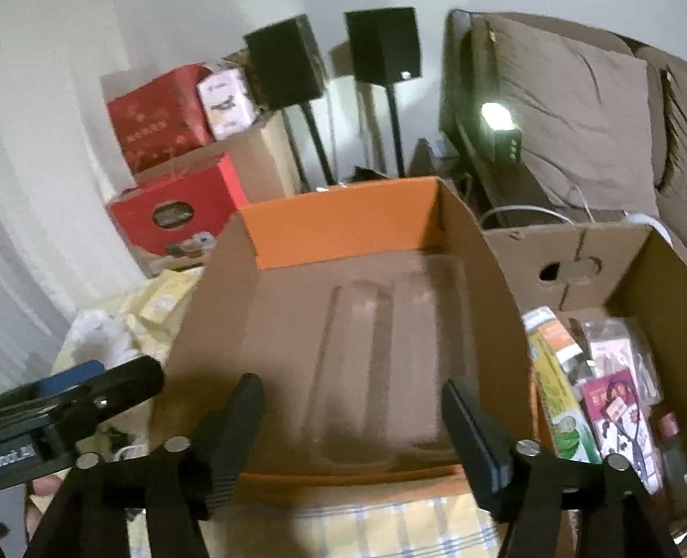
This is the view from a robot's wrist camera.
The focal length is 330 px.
the depth at the small bright lamp seen at <493, 116>? Measure in cm. Tell me briefly.
=> About 55.2 cm from the camera.
Next: depth of the spot at <356, 150> minus depth of the spot at <196, 264>. Measure in cm. Tell me briefly.
=> The gap is 30.1 cm.
Who's closer to the camera, the spot at <563, 294> or the spot at <510, 53>? Tell me briefly.
=> I'd say the spot at <563, 294>.
With the spot at <484, 488> as zero, what's the depth of the spot at <423, 151>? Measure in cm. Tell me briefly.
=> Close to 99.6 cm.
How much distance lies between the spot at <563, 294> and the small bright lamp seen at <493, 116>, point to point? Measure in cm. Tell me briefly.
=> Somewhere around 39.3 cm.
Depth estimate for the spot at <264, 341>, please. Measure in cm. Tell me briefly.
=> Approximately 33.8 cm.
